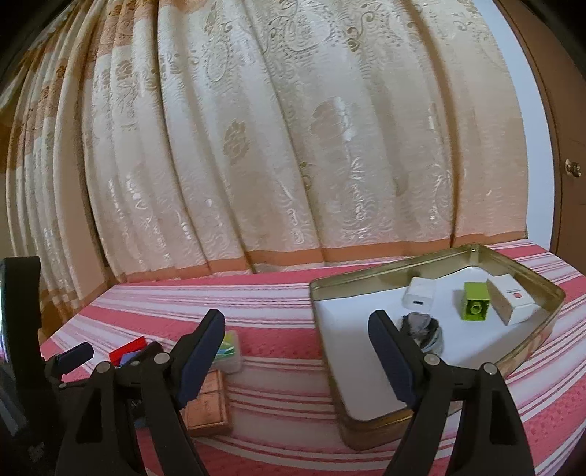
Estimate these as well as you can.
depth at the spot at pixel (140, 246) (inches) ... 18.8
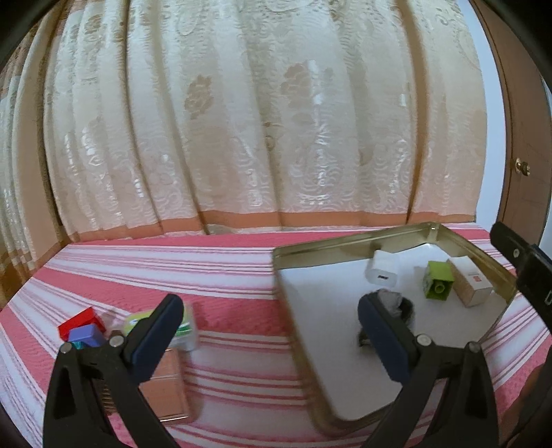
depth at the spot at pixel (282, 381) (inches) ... 5.7
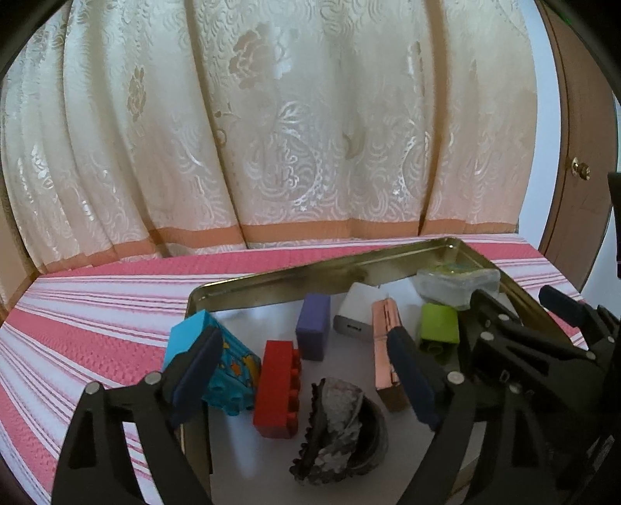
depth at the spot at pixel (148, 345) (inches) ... 7.8
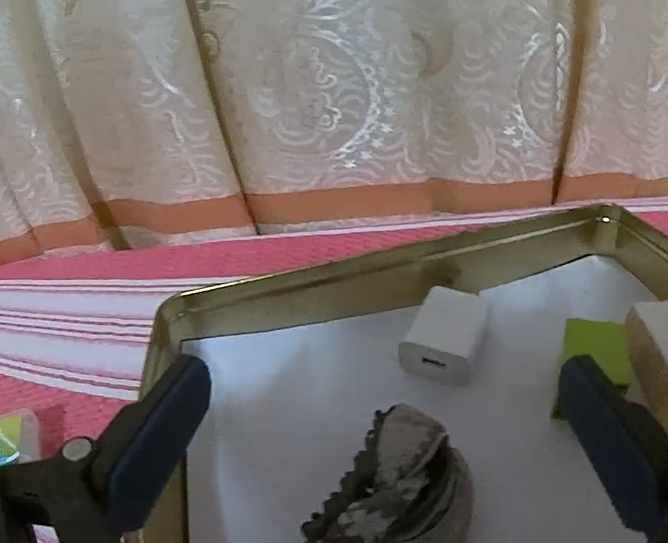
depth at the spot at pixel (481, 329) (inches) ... 7.9
